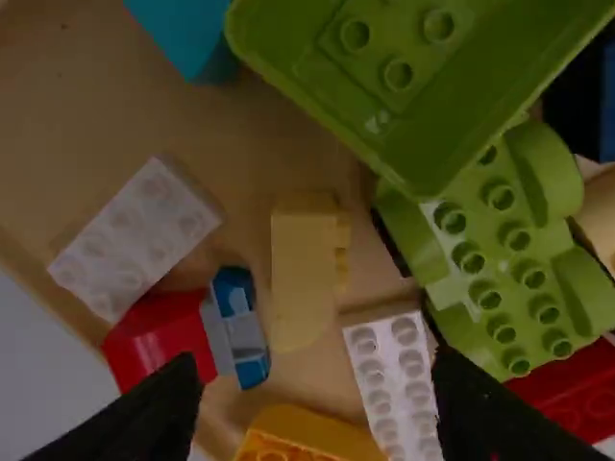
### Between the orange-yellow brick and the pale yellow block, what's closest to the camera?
pale yellow block

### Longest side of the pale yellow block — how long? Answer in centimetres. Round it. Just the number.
5

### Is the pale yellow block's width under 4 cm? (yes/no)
yes

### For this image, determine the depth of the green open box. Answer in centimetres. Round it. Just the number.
11

